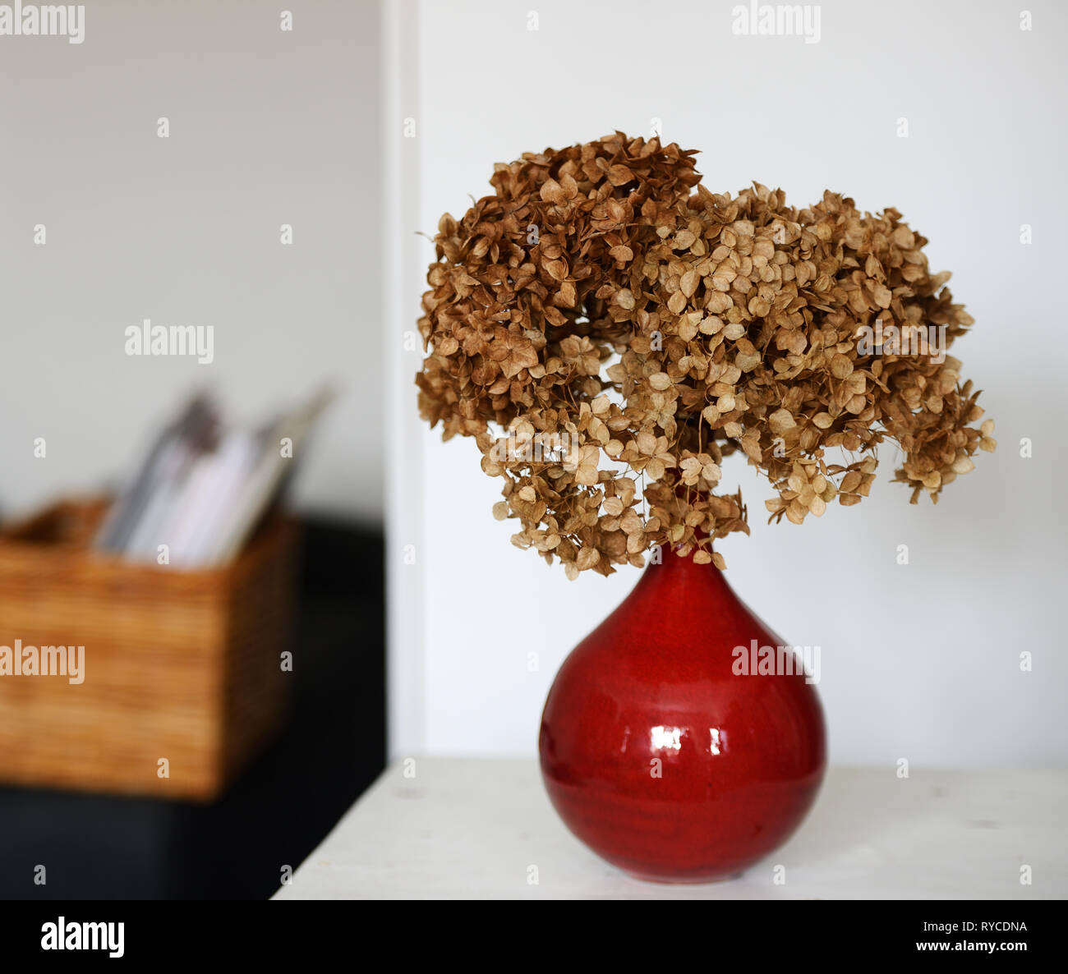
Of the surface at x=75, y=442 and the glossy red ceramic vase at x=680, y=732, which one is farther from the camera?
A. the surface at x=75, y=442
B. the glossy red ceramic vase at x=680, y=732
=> A. the surface at x=75, y=442
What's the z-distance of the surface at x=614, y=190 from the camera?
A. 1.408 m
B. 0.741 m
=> B. 0.741 m
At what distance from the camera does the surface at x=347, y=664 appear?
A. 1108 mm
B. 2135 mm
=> A. 1108 mm
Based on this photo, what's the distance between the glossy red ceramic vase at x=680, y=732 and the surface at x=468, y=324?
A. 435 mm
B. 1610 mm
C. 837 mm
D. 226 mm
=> D. 226 mm
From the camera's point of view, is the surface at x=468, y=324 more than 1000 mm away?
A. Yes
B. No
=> B. No
